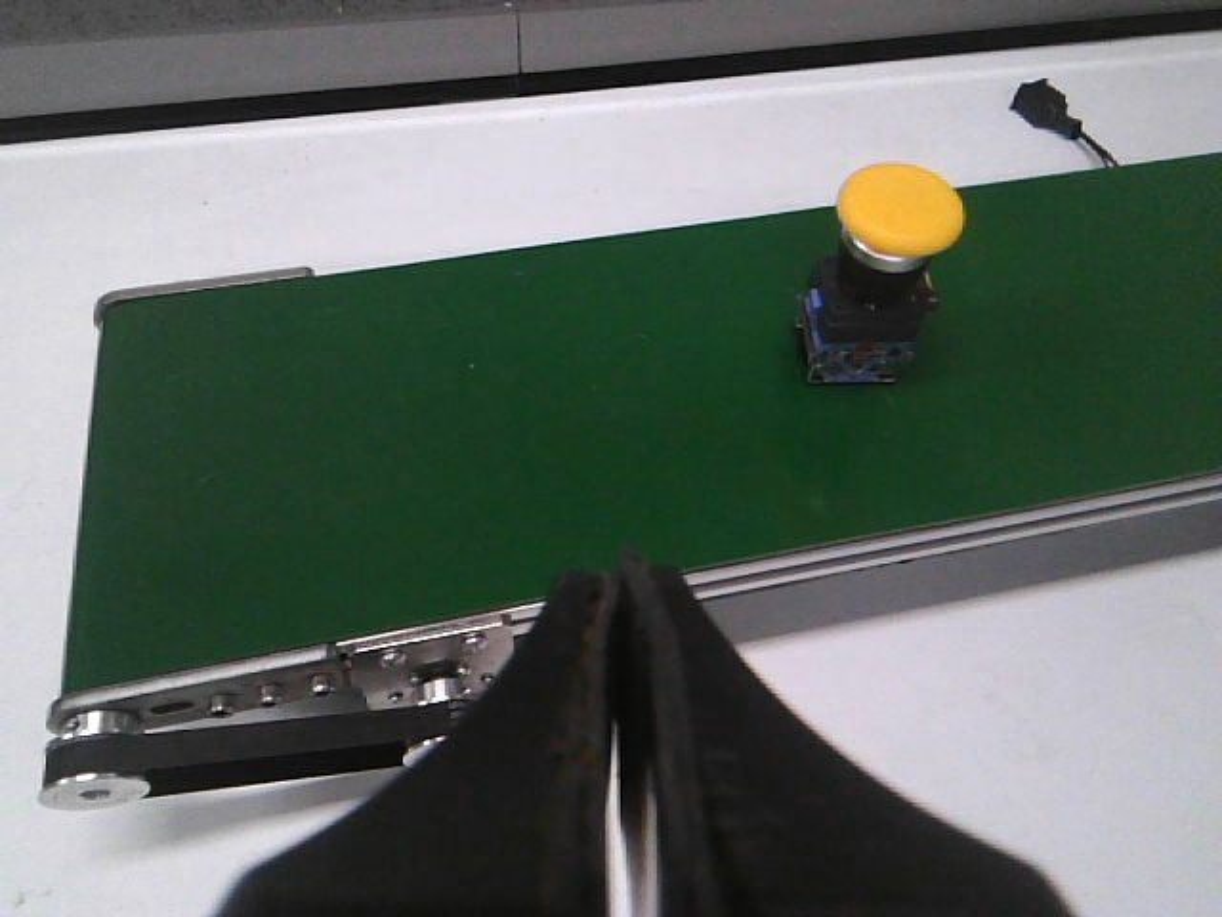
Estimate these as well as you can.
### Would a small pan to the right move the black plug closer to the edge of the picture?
no

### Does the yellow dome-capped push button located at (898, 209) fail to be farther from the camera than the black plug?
yes

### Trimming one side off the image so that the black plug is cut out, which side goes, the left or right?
right

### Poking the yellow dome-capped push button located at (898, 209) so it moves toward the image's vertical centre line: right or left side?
right

